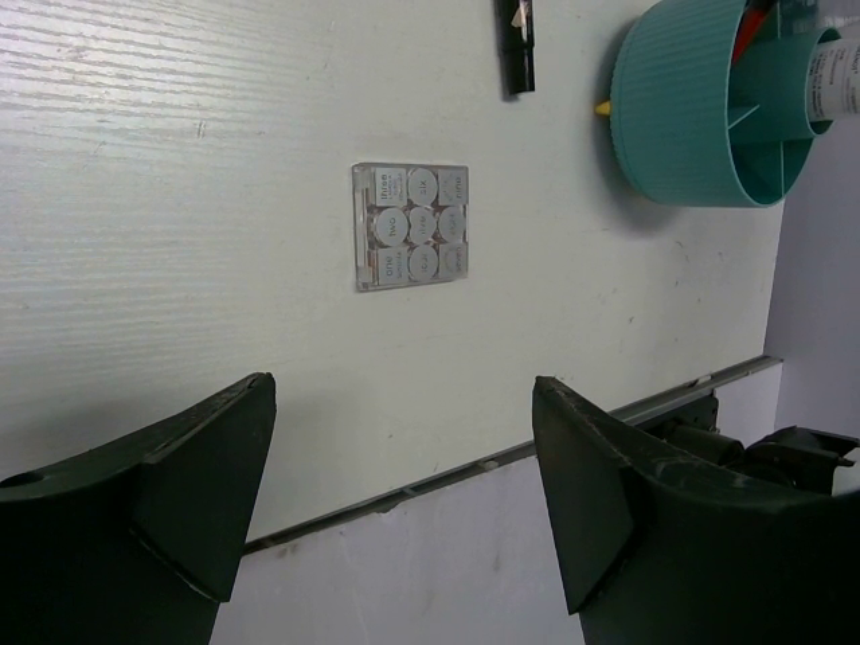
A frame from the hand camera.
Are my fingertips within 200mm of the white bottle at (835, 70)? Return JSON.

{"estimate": false}

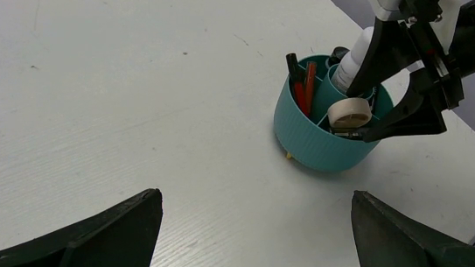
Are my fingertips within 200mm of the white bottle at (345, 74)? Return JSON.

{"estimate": false}

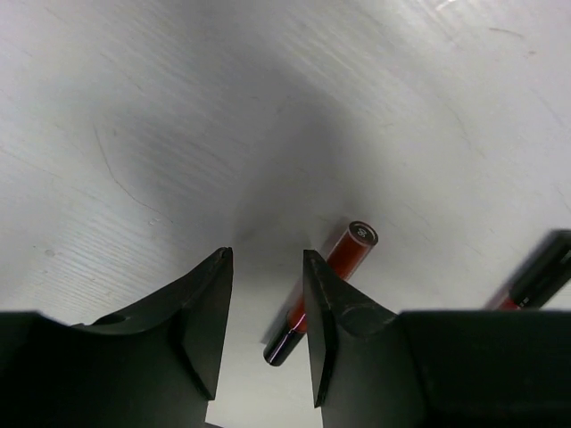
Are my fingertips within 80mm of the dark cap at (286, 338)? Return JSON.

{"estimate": true}

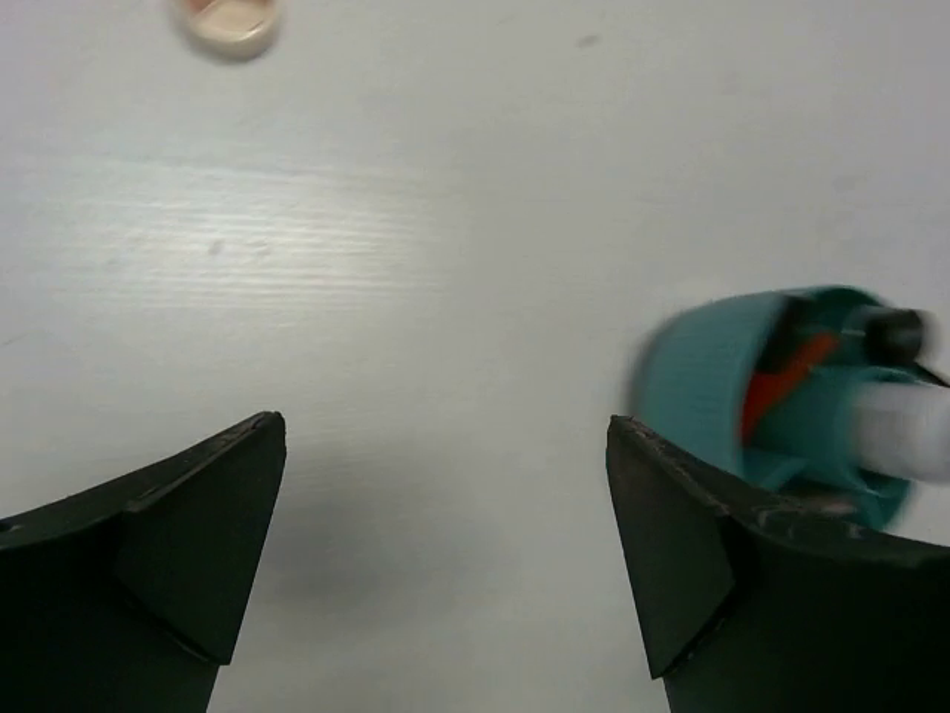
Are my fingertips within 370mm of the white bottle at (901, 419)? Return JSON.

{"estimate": true}

